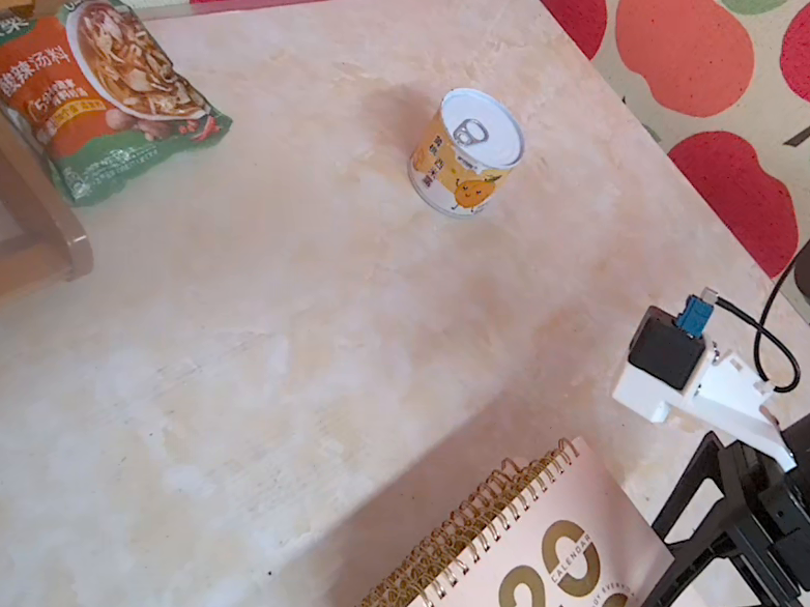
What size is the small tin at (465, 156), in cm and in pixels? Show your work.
True size ≈ 9.4 cm
Edges: (435, 209), (497, 101)
Size in pixels = √((497 − 435)² + (209 − 101)²) = 125 px
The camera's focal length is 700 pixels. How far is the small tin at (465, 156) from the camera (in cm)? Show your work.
Depth = focal length × true size ÷ size in pixels = 700 × 9.4 ÷ 125 = 52.6 cm
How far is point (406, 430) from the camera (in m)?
0.438
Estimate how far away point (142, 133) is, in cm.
42.6
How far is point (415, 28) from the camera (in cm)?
67.0
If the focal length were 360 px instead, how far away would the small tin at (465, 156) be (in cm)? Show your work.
Depth = focal length × true size ÷ size in pixels = 360 × 9.4 ÷ 125 = 27.1 cm
